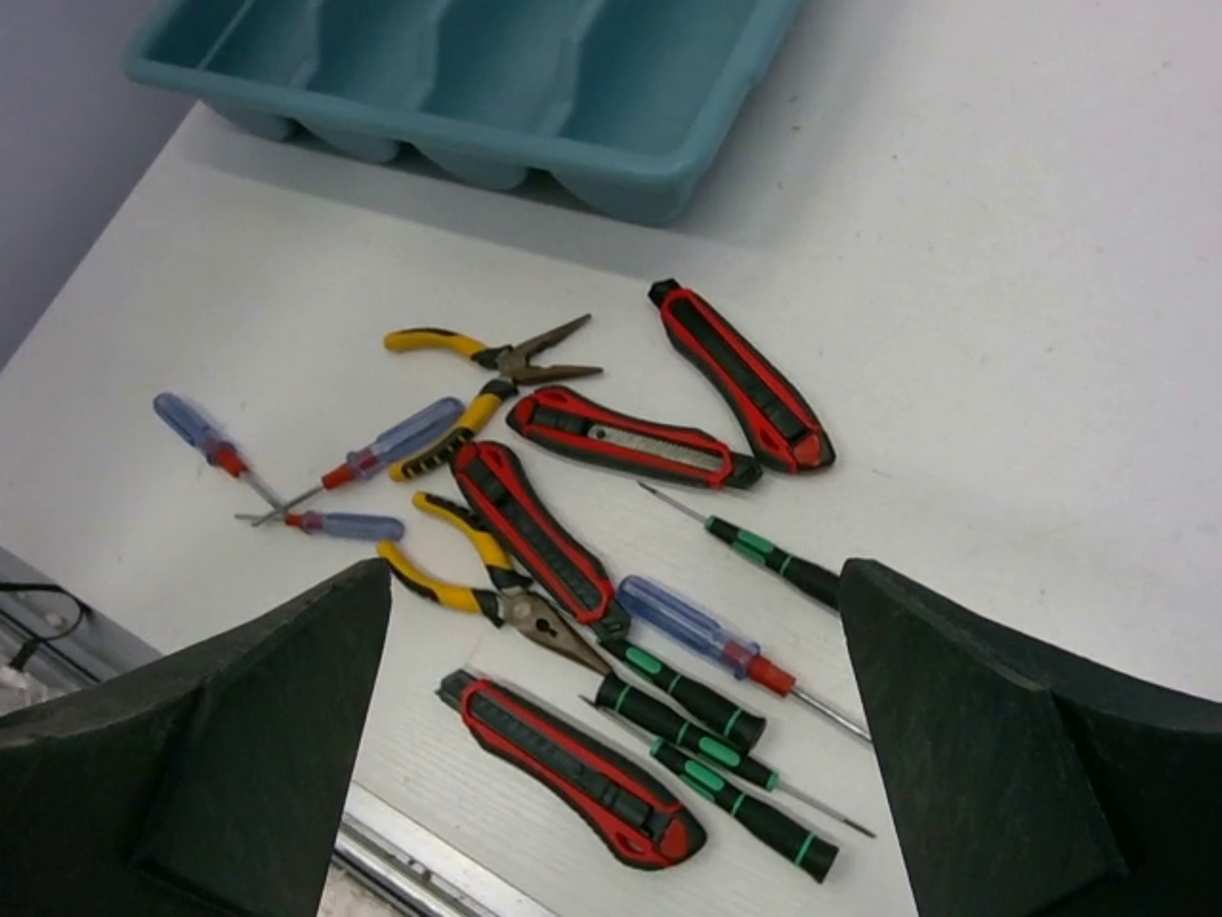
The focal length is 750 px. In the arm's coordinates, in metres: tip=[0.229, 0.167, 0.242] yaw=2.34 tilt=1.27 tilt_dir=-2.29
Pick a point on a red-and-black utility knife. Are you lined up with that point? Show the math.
Red-and-black utility knife: pixel (787, 438)
Spot straight below the gripper: (753, 708)
Error right in the image ≈ 0.032 m
Error up in the image ≈ 0.136 m
Image right, in the arm's axes = (cos(yaw), sin(yaw)) = (cos(2.34), sin(2.34)) = (-0.696, 0.718)
Image up, in the arm's axes = (-sin(yaw), cos(yaw)) = (-0.718, -0.696)
Move = error right * image right + error up * image up = 0.032 * (-0.696, 0.718) + 0.136 * (-0.718, -0.696) = (-0.120, -0.072) m
Goal = tip + move = (0.229, 0.167) + (-0.120, -0.072) = (0.109, 0.095) m
Distance to move = sqrt((-0.120)^2 + (-0.072)^2) = 0.140 m
Lined up (within 0.02 m)? 0.140 >= 0.02, so no
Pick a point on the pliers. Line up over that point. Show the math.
Pliers: pixel (506, 362)
Spot straight below the gripper: (753, 708)
Error right in the image ≈ -0.136 m
Error up in the image ≈ 0.216 m
Image right, in the arm's axes = (cos(yaw), sin(yaw)) = (cos(2.34), sin(2.34)) = (-0.696, 0.718)
Image up, in the arm's axes = (-sin(yaw), cos(yaw)) = (-0.718, -0.696)
Move = error right * image right + error up * image up = -0.136 * (-0.696, 0.718) + 0.216 * (-0.718, -0.696) = (-0.060, -0.248) m
Goal = tip + move = (0.229, 0.167) + (-0.060, -0.248) = (0.169, -0.081) m
Distance to move = sqrt((-0.060)^2 + (-0.248)^2) = 0.255 m
Lined up already (within 0.02 m)? 0.255 >= 0.02, so no
